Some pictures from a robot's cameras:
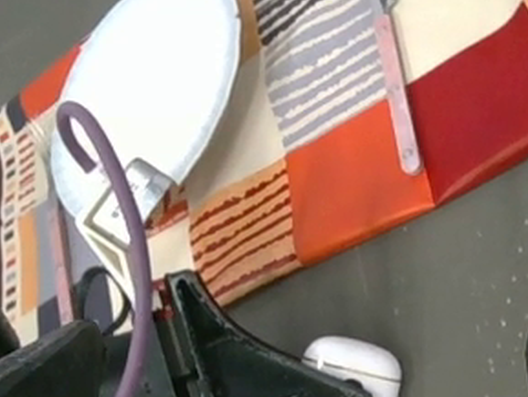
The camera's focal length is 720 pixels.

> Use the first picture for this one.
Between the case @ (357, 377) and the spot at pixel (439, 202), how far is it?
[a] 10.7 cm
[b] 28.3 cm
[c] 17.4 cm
a
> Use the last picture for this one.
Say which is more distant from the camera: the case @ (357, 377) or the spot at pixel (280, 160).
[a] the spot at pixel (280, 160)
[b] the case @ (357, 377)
a
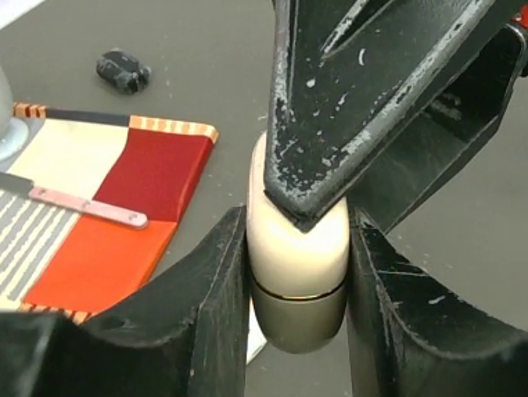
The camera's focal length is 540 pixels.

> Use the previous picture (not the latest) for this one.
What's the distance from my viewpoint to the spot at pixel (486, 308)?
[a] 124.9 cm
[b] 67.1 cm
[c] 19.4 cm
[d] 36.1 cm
d
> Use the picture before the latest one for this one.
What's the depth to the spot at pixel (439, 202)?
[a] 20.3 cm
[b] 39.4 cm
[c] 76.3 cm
b
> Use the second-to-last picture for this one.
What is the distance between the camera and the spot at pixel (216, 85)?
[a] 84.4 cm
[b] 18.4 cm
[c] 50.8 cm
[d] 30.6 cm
c
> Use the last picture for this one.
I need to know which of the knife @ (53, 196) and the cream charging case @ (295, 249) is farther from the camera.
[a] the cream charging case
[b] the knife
b
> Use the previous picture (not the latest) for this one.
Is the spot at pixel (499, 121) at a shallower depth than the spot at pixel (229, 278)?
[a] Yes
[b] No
a
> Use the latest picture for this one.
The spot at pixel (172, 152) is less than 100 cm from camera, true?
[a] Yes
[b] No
a
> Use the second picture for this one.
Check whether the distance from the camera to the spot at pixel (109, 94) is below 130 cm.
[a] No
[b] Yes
b
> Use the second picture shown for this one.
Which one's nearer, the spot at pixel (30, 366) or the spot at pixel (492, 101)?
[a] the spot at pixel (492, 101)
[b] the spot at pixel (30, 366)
b
